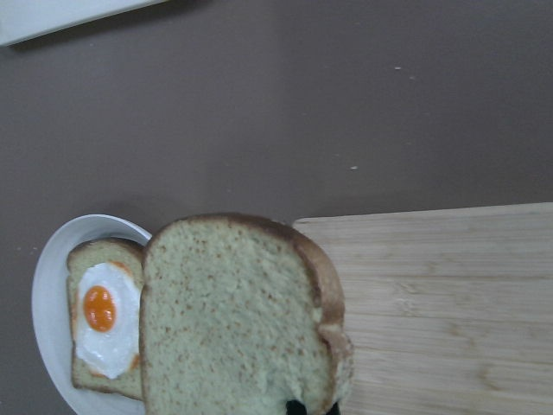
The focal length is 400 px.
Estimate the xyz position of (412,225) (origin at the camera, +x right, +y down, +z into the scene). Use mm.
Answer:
(82, 12, 244)

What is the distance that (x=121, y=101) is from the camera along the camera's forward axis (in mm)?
362

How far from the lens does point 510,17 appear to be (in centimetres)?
23.0

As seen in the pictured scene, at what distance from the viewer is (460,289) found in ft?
0.769

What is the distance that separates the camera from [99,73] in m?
0.371

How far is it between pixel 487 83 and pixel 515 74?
0.58 inches

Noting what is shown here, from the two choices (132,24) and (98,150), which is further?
(98,150)

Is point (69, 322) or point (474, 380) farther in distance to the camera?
point (69, 322)

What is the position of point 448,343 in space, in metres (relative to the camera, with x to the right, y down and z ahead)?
(0.102, 0.082, 0.239)

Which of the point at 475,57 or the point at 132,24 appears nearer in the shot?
the point at 475,57

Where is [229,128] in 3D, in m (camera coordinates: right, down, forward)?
(-0.038, -0.061, 0.315)

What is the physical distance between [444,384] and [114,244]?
277 millimetres

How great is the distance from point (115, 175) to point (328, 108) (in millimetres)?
211

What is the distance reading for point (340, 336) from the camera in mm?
156

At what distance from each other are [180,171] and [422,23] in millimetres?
213

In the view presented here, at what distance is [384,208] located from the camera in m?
0.267

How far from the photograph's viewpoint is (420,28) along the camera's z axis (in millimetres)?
251

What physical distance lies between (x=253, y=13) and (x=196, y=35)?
0.053 m

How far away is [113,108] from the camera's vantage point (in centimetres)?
36.7

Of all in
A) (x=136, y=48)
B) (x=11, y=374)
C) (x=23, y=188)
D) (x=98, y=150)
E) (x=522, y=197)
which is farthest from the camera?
(x=11, y=374)

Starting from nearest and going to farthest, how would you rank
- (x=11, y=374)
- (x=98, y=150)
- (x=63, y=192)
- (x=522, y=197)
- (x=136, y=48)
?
(x=522, y=197)
(x=136, y=48)
(x=98, y=150)
(x=63, y=192)
(x=11, y=374)

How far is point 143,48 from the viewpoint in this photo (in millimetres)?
346
